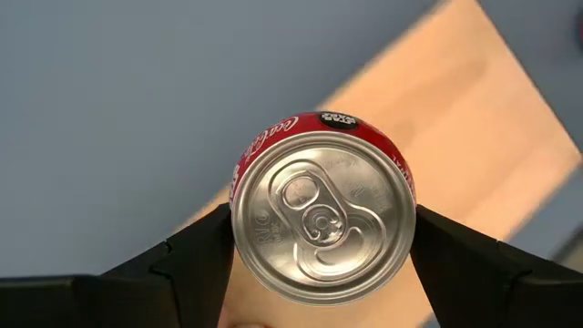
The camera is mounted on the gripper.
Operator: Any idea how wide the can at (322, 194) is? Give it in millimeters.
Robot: 57
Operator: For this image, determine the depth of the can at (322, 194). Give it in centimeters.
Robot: 9.1
